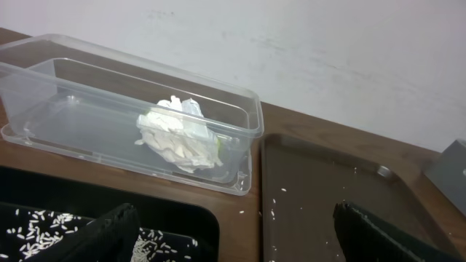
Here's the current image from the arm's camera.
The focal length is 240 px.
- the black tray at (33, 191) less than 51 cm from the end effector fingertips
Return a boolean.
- True
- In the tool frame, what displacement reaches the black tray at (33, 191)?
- Left by 19.7 cm, then down by 8.2 cm, then forward by 10.9 cm
